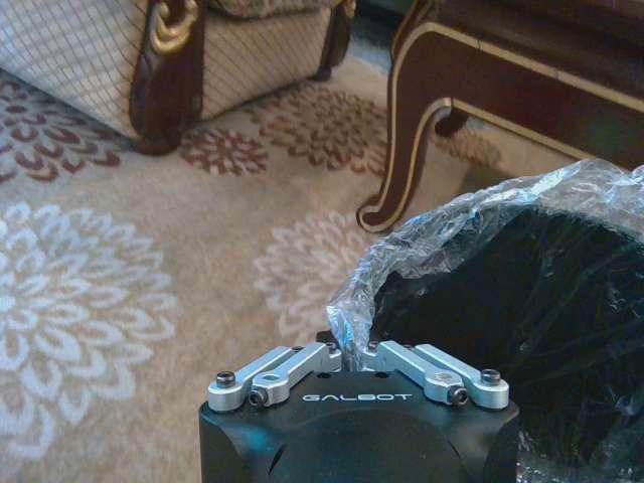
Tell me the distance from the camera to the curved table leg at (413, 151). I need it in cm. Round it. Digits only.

74

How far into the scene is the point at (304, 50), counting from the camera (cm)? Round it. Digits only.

124

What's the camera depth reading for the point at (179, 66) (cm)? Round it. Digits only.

79

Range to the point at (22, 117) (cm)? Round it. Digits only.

87

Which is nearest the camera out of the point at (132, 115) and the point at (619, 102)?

point at (619, 102)

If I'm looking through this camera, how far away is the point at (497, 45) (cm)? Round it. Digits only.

59

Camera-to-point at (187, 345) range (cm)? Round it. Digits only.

56

